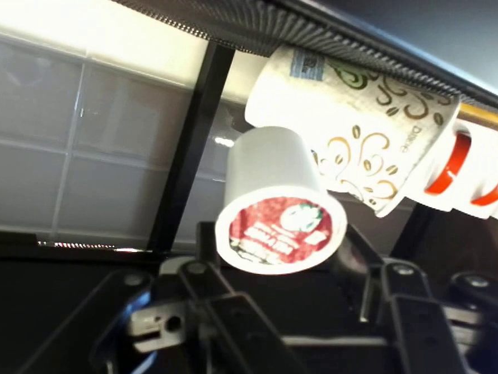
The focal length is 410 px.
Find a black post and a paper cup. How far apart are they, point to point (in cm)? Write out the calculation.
Black post: at (218, 54), depth ~ 47.5 cm
Paper cup: at (370, 122), depth ~ 24.5 cm
Offset across the image ~ 14.7 cm
Depth offset = 47.5 - 24.5 = 23.0 cm
Straight-line distance = sqrt(offset across the image**2 + depth offset**2) = sqrt(14.7**2 + 23.0**2) = 27.3 cm
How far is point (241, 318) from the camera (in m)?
0.093
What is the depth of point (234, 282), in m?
0.586
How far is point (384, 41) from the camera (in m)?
0.168
